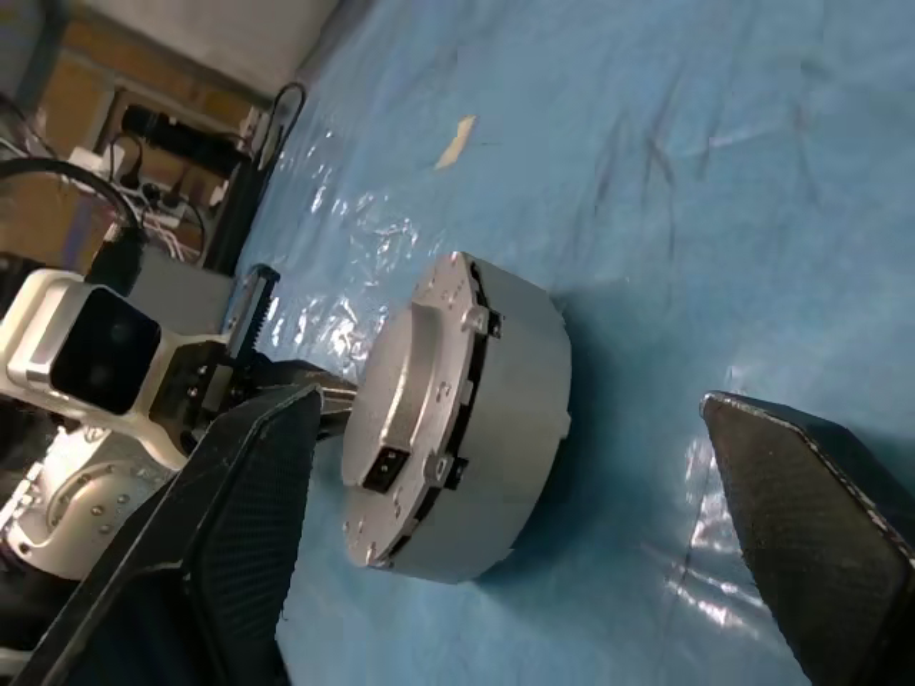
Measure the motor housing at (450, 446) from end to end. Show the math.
True span ≈ 8.2 cm
Endpoints: (410, 575), (507, 272)
Span in the image = √((507 − 410)² + (575 − 272)²) = 318 px
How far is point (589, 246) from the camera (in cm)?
17.6
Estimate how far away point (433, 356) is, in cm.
13.8
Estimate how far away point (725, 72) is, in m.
0.152
